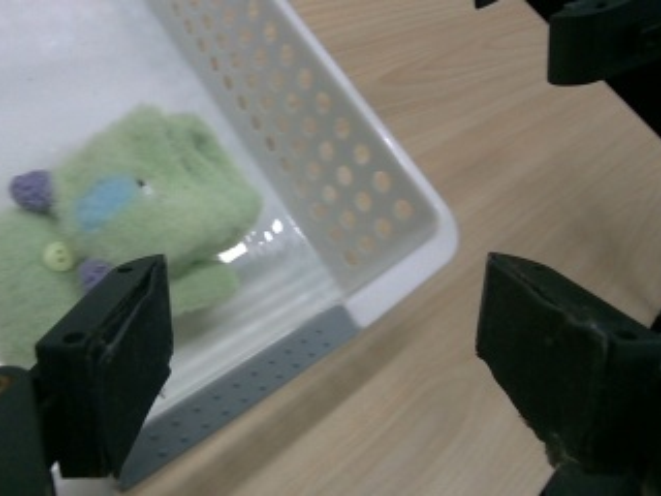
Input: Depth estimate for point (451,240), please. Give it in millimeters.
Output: around 174 mm
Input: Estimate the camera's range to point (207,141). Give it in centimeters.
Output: around 19.5 cm
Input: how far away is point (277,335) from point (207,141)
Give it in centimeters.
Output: around 9.7 cm
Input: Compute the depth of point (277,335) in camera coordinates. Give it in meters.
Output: around 0.216 m
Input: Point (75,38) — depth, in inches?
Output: around 9.6 in
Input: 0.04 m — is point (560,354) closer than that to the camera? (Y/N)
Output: N
